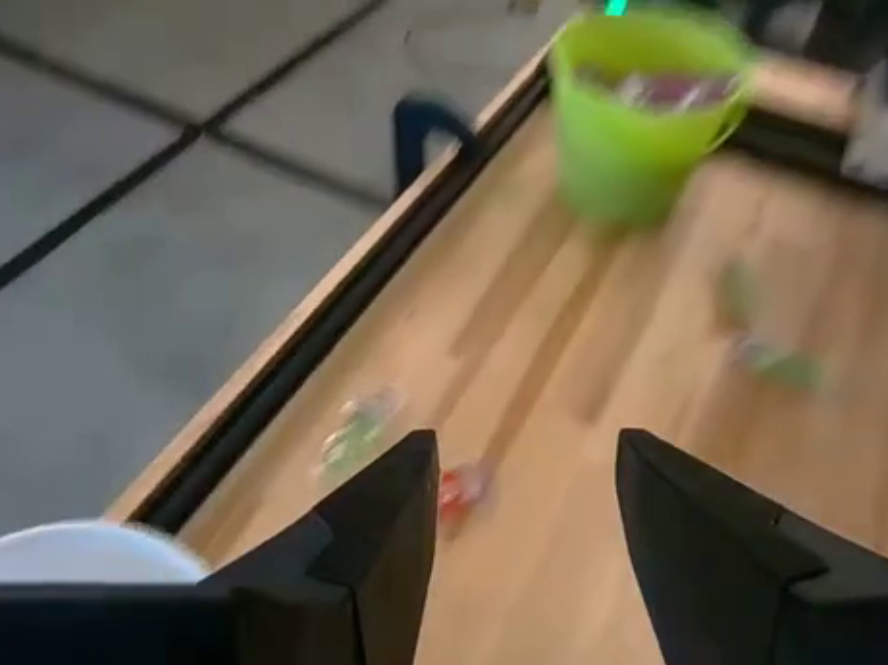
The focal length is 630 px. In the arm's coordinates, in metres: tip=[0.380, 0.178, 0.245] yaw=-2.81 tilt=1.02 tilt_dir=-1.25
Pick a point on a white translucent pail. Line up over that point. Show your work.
White translucent pail: at (60, 556)
Going straight down, the gripper lands: below the picture
Gap right in the picture ≈ -0.173 m
Gap up in the picture ≈ 0.035 m
Picture right, in the arm's axes = (cos(yaw), sin(yaw)) = (cos(-2.81), sin(-2.81)) = (-0.946, -0.326)
Picture up, in the arm's axes = (-sin(yaw), cos(yaw)) = (0.326, -0.946)
Move = gap right * picture right + gap up * picture up = -0.173 * (-0.946, -0.326) + 0.035 * (0.326, -0.946) = (0.175, 0.023) m
New position = tip + move = (0.380, 0.178) + (0.175, 0.023) = (0.555, 0.201) m
Distance to move = sqrt(0.175^2 + 0.023^2) = 0.177 m
Lined up before the move (within 0.02 m)? 0.177 >= 0.02, so no
